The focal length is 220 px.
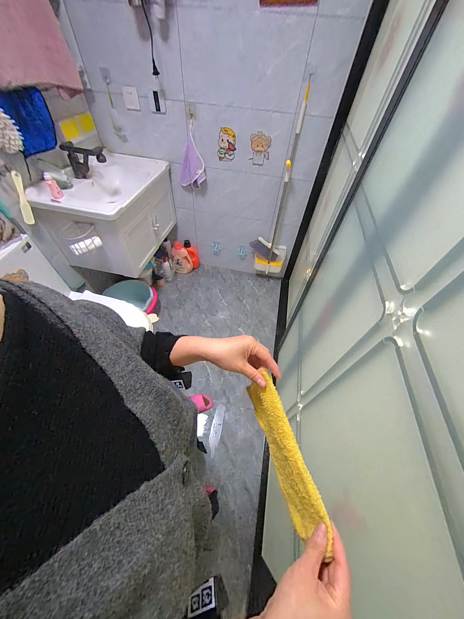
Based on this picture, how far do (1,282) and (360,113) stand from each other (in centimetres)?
128.3

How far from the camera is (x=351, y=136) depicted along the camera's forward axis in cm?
96.5

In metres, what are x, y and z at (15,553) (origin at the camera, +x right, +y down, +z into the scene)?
(-0.157, 0.177, 0.156)

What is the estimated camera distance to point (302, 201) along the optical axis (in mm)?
1419

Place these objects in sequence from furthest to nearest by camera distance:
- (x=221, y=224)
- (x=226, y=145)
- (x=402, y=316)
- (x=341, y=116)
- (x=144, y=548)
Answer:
(x=221, y=224)
(x=226, y=145)
(x=341, y=116)
(x=402, y=316)
(x=144, y=548)

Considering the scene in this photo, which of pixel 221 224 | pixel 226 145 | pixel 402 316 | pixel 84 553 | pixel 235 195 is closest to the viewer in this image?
pixel 84 553

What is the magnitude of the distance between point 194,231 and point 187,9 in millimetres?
1106

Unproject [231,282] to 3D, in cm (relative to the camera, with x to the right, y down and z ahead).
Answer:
(-0.1, -24.3, 194.0)

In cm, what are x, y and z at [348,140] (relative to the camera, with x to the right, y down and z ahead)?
(53.2, -76.9, 98.2)

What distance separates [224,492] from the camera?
109.8 centimetres

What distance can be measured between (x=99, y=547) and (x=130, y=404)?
108 mm

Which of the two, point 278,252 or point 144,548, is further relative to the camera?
point 278,252

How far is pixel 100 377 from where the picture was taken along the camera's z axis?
9.08 inches

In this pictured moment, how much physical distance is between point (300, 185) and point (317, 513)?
150.6cm

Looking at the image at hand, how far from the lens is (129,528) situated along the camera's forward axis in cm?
18.3

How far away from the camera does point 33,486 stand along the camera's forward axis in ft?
0.589

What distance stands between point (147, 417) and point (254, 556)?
3.802 ft

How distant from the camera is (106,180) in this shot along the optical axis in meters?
1.315

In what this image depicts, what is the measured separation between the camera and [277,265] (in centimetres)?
176.9

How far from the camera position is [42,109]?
81.7 centimetres

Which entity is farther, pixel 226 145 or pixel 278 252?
pixel 278 252

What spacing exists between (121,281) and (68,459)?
1.578 metres

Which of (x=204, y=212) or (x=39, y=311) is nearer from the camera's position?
(x=39, y=311)
